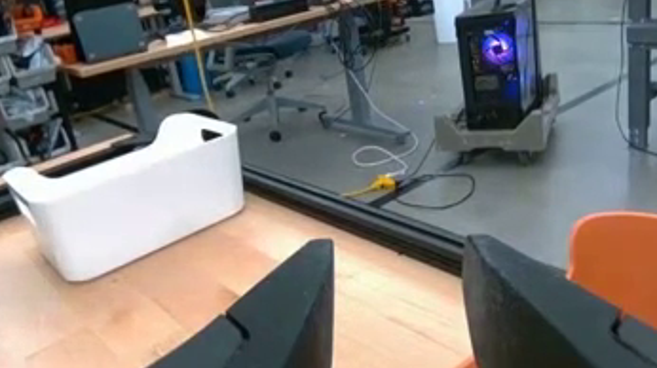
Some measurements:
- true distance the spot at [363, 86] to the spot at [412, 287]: 3.0m
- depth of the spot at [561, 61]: 3.9m
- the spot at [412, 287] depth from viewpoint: 0.4m
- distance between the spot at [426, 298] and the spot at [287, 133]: 3.3m
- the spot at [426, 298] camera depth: 0.4m
